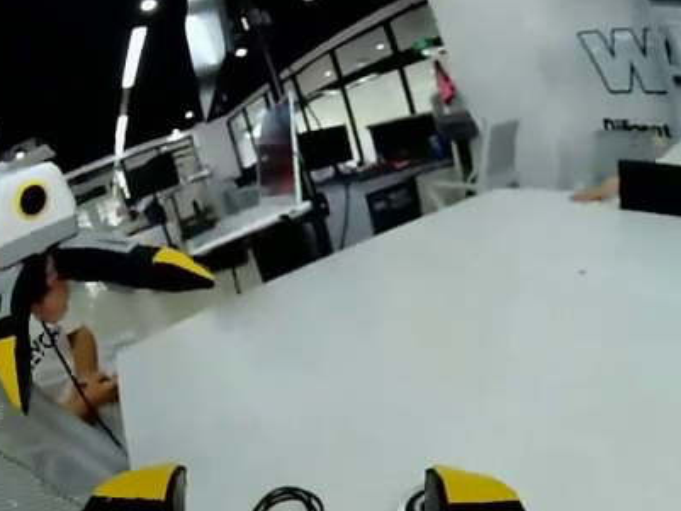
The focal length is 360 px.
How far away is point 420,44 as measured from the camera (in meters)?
2.917

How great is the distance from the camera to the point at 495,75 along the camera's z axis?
1.924 m

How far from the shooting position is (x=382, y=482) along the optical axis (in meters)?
0.213

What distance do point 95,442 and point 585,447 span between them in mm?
422

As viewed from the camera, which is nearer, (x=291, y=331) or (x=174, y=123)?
(x=291, y=331)

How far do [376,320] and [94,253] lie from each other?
330 mm

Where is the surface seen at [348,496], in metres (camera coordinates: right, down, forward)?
(0.009, 0.163, 0.207)

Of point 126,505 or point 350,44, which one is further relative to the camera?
point 350,44

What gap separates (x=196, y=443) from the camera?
27.8 centimetres

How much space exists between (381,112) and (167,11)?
2.333 m

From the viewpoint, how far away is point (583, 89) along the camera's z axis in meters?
1.511

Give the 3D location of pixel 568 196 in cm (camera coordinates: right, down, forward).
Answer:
(64.0, -18.1, 86.0)

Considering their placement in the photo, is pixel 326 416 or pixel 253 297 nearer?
pixel 326 416

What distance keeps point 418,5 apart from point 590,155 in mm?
2190

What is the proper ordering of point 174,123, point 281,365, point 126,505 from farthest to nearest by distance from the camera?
1. point 174,123
2. point 281,365
3. point 126,505

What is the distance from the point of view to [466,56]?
2.057 metres

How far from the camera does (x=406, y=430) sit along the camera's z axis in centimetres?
25.9

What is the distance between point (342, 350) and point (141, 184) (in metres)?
3.149

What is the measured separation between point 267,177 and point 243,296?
0.374 m

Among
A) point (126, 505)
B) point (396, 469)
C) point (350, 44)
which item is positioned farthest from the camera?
point (350, 44)

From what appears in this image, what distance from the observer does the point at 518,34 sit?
1.675m

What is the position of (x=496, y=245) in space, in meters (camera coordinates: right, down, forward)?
(0.280, -0.023, 0.605)

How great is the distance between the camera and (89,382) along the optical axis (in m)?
0.610
